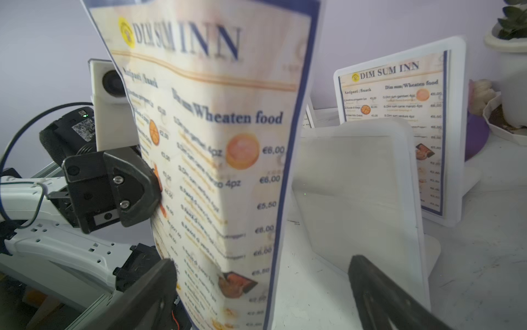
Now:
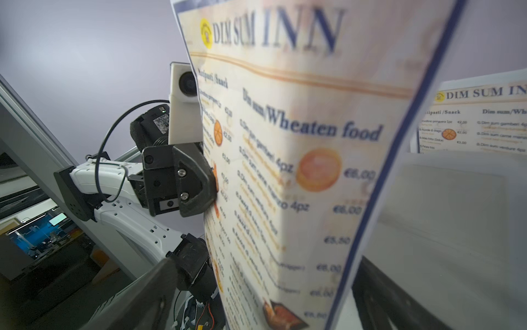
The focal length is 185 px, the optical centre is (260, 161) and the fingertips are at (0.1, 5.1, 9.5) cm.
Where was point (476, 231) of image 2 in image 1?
[377, 185]
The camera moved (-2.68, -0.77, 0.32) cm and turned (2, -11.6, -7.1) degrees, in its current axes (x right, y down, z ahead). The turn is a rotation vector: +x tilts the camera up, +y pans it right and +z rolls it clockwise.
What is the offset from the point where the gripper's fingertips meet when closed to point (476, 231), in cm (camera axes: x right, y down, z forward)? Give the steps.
Same point in image 1: (377, 185)
Lens distortion: small
With the camera's turn undone = (377, 185) rotated by (-2, 11.6, 7.1) degrees = (434, 216)
Shift in x = 434 - 476 = -42 px
Pixels from centre = 434 - 260 = 174 px
Depth = (focal length * move right - pixels from centre * move ahead) / shift = (185 * (-2.68) - 174 * 0.32) / (-42) = (-495.8 - 55.68) / (-42) = -551.48 / (-42) = 13.1 cm
Right of the camera: about 15.4 cm
Down from the camera: about 4.7 cm
Offset = (right, down, depth) - fingertips = (15.4, 4.7, 13.1) - (0.1, 5.1, 9.5) = (15.3, -0.4, 3.6) cm
Between the fingers? no
